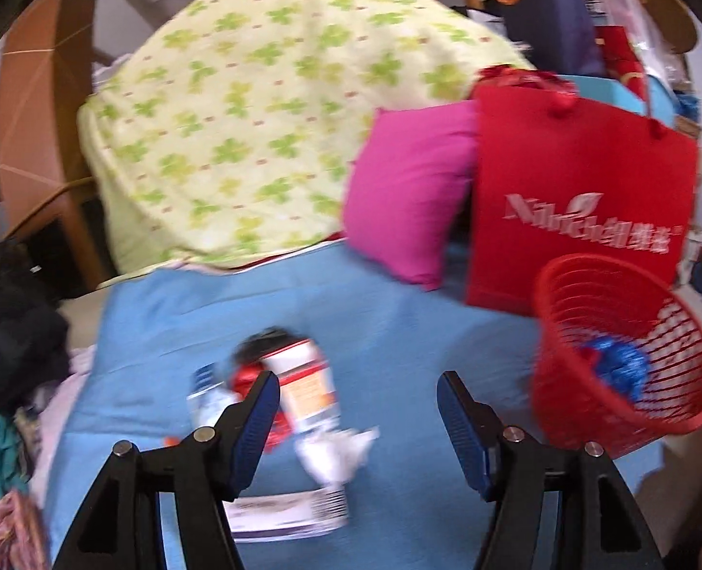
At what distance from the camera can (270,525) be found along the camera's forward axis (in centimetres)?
18.7

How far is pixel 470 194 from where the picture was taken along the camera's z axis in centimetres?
51.4

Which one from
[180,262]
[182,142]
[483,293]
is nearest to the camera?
[483,293]

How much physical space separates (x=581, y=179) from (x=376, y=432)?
361mm

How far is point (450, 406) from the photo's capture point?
0.096 metres

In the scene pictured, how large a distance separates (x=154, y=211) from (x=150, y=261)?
24.5 cm

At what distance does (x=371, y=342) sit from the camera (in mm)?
414

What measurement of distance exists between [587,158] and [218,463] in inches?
14.96

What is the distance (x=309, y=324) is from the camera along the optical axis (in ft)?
1.561

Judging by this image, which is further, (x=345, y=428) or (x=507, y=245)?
(x=507, y=245)

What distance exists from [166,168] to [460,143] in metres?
0.913

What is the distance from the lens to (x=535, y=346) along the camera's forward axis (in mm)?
349

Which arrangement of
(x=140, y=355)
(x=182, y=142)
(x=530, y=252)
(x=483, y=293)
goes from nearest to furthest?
(x=530, y=252), (x=483, y=293), (x=140, y=355), (x=182, y=142)

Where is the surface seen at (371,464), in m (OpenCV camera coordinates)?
(0.020, 0.175, 0.252)

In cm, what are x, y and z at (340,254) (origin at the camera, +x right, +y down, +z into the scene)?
(-2.7, -7.6, 73.1)

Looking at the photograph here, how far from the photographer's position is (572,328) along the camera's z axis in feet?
0.983

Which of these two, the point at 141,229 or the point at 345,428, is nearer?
the point at 345,428

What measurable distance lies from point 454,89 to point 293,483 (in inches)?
29.11

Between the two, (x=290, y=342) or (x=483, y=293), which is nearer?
(x=290, y=342)

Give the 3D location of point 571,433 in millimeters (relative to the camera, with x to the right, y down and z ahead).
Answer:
(186, 122, 174)

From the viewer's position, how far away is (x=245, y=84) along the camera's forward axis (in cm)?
80.4

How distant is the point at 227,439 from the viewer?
71mm

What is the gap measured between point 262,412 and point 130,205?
3.673ft
